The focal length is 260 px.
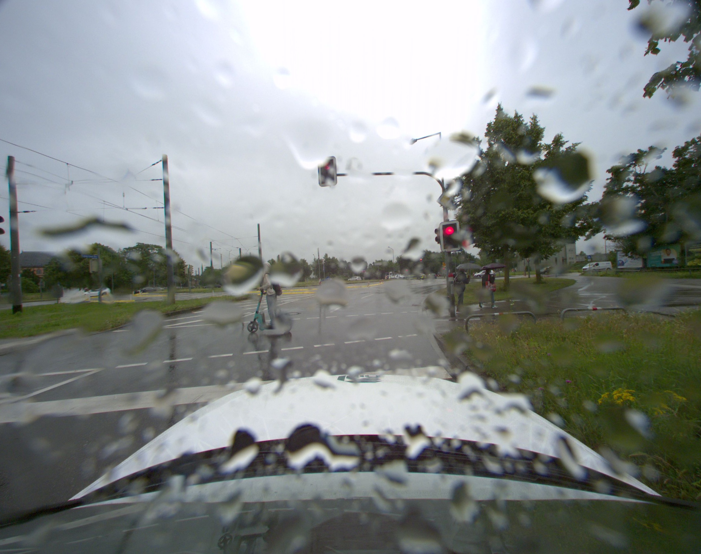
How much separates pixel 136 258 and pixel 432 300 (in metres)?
90.4

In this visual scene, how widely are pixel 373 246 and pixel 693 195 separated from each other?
39.8 m

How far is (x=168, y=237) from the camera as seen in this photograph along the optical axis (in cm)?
1497

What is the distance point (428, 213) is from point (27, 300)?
79167mm

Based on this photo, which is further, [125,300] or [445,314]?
[125,300]

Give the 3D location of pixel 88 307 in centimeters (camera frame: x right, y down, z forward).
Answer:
(-1759, 211, 1725)

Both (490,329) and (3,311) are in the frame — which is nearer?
(490,329)

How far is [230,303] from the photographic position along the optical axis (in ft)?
50.8

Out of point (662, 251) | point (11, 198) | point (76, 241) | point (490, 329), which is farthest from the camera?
point (76, 241)

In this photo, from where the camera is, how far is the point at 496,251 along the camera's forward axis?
23867 millimetres

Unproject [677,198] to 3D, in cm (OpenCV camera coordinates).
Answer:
(3819, -895, 3108)

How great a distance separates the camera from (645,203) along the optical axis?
36.4 meters

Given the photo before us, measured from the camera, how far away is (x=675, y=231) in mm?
30056

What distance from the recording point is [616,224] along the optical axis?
123ft

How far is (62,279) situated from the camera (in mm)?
51775

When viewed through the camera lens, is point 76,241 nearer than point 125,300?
No

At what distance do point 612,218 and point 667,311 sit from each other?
44383 millimetres

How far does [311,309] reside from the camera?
21.2 meters

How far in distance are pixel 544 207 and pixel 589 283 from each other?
9.35 m

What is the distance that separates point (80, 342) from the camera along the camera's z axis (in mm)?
6521

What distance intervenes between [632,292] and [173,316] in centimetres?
2059

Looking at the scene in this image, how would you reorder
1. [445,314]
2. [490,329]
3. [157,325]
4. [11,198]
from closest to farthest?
1. [490,329]
2. [445,314]
3. [157,325]
4. [11,198]

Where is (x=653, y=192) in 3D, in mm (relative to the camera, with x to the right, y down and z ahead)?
(37851, -10373, 33268)
